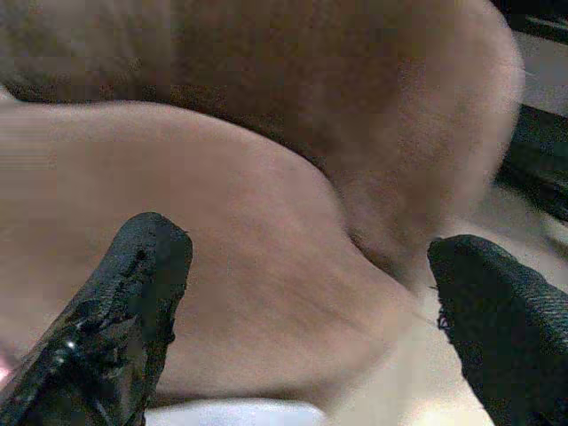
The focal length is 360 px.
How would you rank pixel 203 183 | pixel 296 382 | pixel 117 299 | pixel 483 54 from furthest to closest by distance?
pixel 203 183, pixel 483 54, pixel 296 382, pixel 117 299

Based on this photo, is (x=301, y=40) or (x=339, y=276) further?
(x=301, y=40)

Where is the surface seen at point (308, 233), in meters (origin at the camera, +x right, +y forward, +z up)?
(0.033, 0.477, -0.032)

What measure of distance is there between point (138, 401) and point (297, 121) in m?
0.615

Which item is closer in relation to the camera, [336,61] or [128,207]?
[128,207]

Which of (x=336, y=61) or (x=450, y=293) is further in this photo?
(x=336, y=61)

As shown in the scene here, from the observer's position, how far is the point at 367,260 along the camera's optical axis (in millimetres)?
478

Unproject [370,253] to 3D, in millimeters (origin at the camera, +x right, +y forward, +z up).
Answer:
(114, 471, -57)

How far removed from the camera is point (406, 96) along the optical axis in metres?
0.438

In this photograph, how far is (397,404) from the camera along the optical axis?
2.356ft

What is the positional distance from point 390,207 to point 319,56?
30.6 centimetres

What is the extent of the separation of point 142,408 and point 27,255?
0.384 m

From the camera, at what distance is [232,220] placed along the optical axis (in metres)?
0.453

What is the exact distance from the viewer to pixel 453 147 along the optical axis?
1.272 ft

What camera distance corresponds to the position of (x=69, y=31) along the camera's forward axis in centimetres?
61.7

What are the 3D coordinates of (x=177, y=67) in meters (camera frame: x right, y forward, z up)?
(-0.206, 0.703, 0.279)

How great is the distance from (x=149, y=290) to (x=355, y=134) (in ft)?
1.588

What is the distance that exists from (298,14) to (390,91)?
0.251 m

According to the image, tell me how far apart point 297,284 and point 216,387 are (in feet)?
0.443

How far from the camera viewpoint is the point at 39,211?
0.408 m

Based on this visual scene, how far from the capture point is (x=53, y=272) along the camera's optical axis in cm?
36.1

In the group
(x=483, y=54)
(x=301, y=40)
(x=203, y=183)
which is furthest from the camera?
(x=301, y=40)

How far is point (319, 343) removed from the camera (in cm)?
36.8
